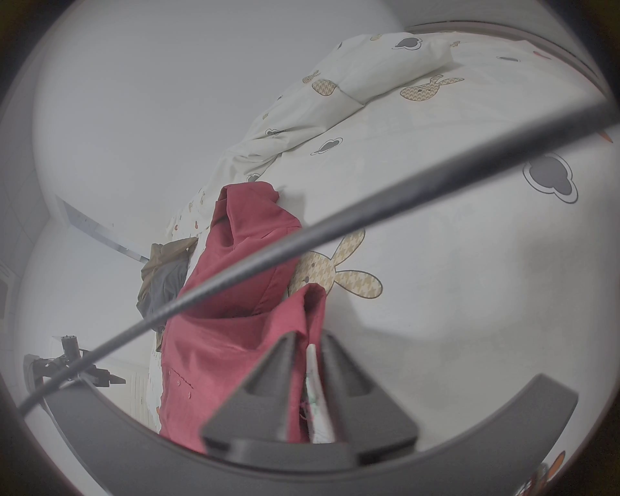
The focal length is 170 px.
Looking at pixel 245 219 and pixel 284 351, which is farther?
pixel 245 219

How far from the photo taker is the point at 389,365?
70mm

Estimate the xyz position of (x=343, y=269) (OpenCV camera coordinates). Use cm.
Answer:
(2.4, 1.4, 11.7)

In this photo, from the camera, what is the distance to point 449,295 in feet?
0.216

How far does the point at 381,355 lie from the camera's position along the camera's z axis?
7.5 cm

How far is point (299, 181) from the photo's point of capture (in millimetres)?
217

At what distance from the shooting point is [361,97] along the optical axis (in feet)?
0.608

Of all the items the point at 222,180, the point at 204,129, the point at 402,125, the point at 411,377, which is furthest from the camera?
the point at 204,129

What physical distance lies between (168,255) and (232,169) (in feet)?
1.477

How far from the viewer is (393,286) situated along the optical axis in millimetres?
89

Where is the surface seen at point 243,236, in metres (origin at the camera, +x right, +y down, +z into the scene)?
(-0.075, -0.014, 0.185)

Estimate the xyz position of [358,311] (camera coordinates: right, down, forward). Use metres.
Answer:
(0.030, 0.038, 0.096)

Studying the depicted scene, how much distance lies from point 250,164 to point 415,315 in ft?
1.382

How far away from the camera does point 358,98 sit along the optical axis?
0.612 ft

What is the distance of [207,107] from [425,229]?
102.5 cm

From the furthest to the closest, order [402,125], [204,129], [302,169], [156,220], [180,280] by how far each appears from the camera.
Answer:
[156,220], [204,129], [180,280], [302,169], [402,125]

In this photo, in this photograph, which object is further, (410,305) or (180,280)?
(180,280)

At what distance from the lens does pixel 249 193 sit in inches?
7.14

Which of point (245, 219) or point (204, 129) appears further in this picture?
point (204, 129)

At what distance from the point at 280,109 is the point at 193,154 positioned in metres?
0.868

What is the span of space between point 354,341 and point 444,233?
81 mm

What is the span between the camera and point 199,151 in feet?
2.577

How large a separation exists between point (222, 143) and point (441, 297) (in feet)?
3.497
